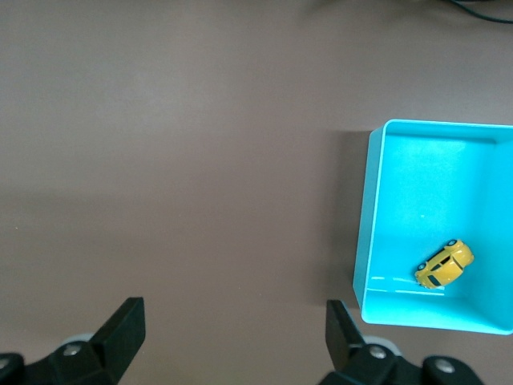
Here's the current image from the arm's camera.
Operator: Suppose the picture is rotated 270 degrees clockwise. Is the yellow beetle car then in the top or bottom half?
Robot: top
Operator: Pulling the turquoise bin located at (438, 178) toward the side edge of the photo it's farthest from: right or left?
Robot: left
